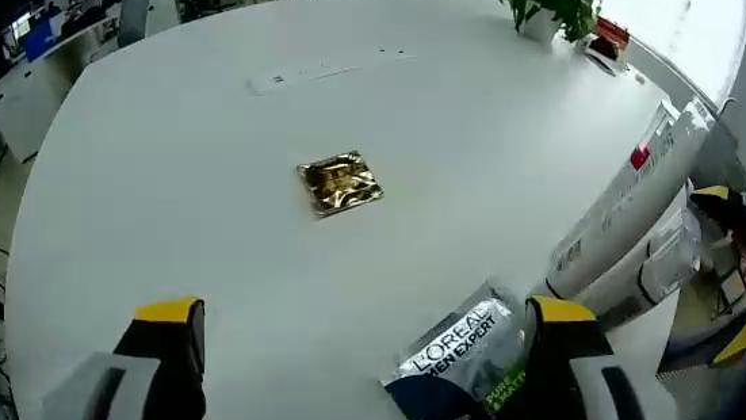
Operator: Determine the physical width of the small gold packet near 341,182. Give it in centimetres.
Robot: 5.9 centimetres
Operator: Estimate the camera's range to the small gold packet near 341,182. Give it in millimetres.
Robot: 264 millimetres
